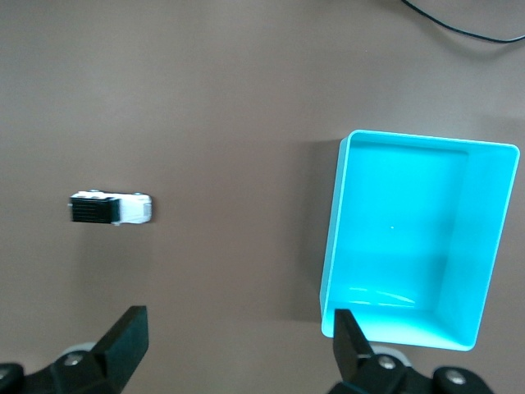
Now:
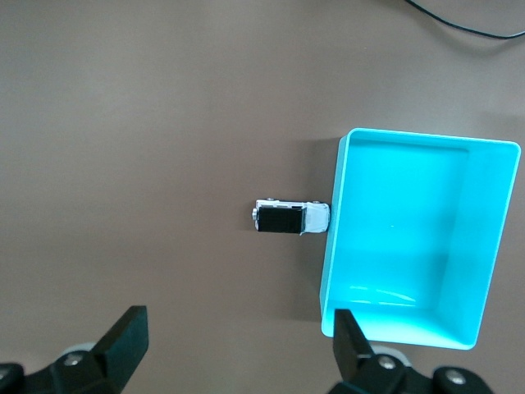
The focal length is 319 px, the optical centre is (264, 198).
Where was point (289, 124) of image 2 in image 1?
[290, 125]
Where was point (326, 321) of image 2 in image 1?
[326, 321]
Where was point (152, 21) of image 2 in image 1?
[155, 23]
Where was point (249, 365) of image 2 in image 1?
[249, 366]
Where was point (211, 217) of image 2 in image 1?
[212, 217]
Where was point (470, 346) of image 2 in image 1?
[469, 347]
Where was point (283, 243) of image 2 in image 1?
[283, 244]
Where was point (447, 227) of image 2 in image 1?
[446, 229]
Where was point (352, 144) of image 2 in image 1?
[352, 146]
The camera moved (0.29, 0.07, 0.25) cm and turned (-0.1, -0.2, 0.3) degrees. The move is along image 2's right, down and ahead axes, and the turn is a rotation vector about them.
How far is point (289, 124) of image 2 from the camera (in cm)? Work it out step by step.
In image 1: (290, 125)
Lens distortion: small
Without the rotation = (290, 125) rotated by (0.1, 0.2, -0.3) degrees = (291, 124)
Disparity in x = 291 - 289 = 2 px, too small to triangulate
Estimated depth ~ 53.6 cm
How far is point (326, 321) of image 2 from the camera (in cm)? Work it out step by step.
In image 1: (326, 321)
Lens distortion: small
Without the rotation = (326, 321) rotated by (0.1, 0.2, -0.3) degrees = (328, 320)
Disparity in x = 328 - 326 = 2 px, too small to triangulate
Estimated depth ~ 51.7 cm
